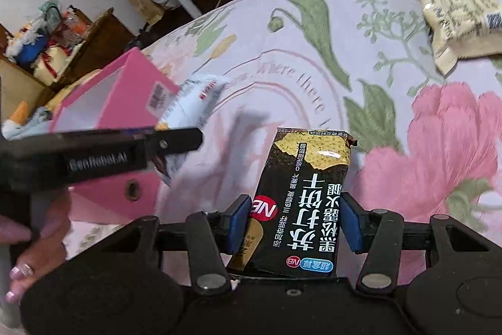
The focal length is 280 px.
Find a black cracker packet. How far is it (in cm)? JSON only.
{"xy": [291, 235], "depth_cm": 12.1}
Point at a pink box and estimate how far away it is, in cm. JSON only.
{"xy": [128, 94], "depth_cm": 29.3}
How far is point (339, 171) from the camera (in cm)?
14.0
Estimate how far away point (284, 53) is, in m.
0.319
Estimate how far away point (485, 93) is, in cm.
17.7
